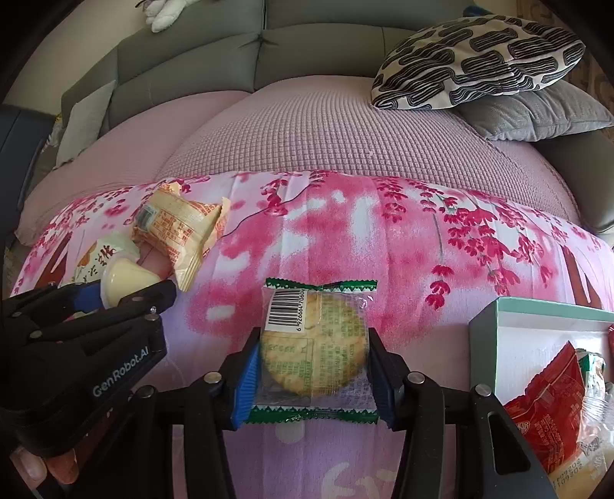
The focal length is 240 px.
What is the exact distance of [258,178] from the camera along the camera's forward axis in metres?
0.206

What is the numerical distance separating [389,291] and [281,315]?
0.220 feet

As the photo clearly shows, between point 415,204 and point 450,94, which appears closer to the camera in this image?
point 415,204

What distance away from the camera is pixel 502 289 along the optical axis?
128mm

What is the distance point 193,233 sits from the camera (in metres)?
0.129

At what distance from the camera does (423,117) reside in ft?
0.850

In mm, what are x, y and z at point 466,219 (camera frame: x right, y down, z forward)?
(128, -42, 161)

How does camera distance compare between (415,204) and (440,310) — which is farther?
(415,204)

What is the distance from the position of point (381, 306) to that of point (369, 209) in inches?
3.05

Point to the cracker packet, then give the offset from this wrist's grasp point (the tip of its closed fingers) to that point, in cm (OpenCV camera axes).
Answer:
(313,346), offset (0.0, -0.4, -3.0)

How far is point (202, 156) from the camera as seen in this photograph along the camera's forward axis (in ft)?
0.865

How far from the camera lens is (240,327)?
0.423ft

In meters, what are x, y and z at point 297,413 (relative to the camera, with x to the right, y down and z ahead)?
(-0.006, 0.065, 0.093)

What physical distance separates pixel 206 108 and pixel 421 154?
0.554m

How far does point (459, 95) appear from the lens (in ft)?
0.709

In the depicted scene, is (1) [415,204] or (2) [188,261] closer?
(2) [188,261]

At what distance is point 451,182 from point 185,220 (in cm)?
24.6

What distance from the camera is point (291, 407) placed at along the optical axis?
0.091 m
